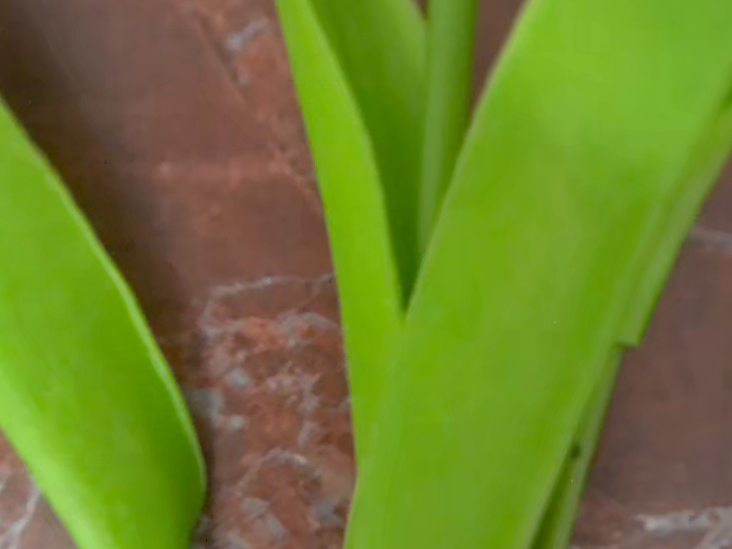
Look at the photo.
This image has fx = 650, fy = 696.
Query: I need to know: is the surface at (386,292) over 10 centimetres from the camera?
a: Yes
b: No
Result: b: No
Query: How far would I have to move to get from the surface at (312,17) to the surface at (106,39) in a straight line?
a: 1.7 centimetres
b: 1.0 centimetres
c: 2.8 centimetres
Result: c: 2.8 centimetres
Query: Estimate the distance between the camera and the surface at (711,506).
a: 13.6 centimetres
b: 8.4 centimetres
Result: b: 8.4 centimetres
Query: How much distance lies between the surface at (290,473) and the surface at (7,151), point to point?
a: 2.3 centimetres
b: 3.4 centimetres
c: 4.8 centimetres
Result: c: 4.8 centimetres
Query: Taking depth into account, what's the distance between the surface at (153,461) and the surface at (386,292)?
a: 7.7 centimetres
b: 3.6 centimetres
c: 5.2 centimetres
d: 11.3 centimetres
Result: b: 3.6 centimetres
